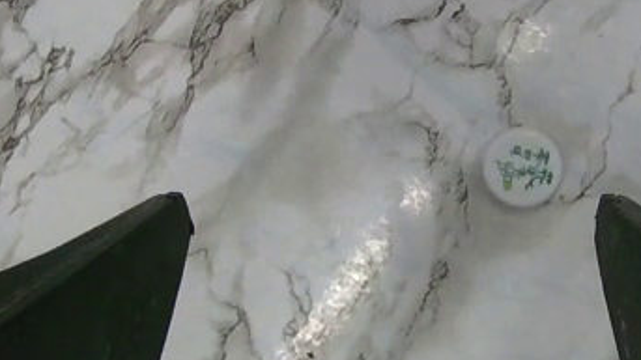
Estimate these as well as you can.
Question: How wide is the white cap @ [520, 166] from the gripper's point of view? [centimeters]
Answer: Something like 2.8 cm.

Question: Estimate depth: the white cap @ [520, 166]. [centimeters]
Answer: Depth: 26.7 cm.

